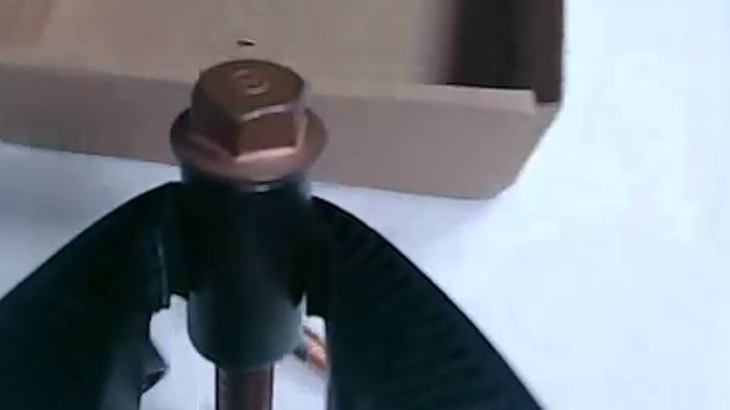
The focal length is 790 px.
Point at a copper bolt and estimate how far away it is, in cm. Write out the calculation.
Pixel: (248, 127)
Opposite edges: (248, 60), (248, 180)
Span in the image = 180 - 60 = 120 px
Real span ≈ 1.8 cm
Distance = focal length × real span / span in the image = 790 × 1.8 / 120 = 11.8 cm
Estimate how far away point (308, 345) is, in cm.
24.7
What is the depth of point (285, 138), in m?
0.11
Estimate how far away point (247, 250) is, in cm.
12.1
